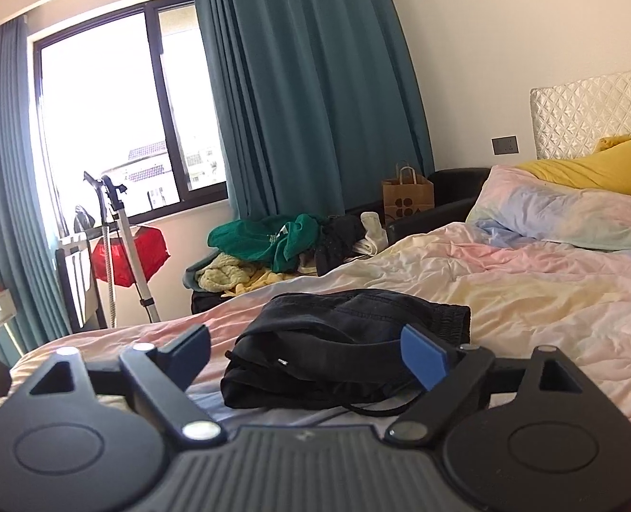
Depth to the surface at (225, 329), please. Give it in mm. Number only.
769
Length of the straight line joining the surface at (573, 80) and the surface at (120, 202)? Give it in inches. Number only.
77.5
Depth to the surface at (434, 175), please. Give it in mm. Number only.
2122
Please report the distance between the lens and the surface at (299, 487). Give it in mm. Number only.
45
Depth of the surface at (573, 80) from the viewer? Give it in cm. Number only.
101.9
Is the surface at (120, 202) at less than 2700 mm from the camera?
yes
